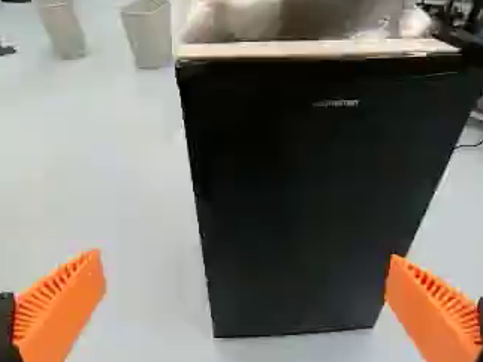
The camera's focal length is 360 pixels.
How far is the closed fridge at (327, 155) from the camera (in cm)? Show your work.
True span ≈ 45.9 cm
Edge pixels: (190, 172), (458, 140)
Span in the image = √((458 − 190)² + (172 − 140)²) = 270 px
Depth = focal length × true span ÷ span in the image = 360 × 45.9 ÷ 270 = 61.2 cm
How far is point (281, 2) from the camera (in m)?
0.737
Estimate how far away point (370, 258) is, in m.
0.798
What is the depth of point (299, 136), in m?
0.575
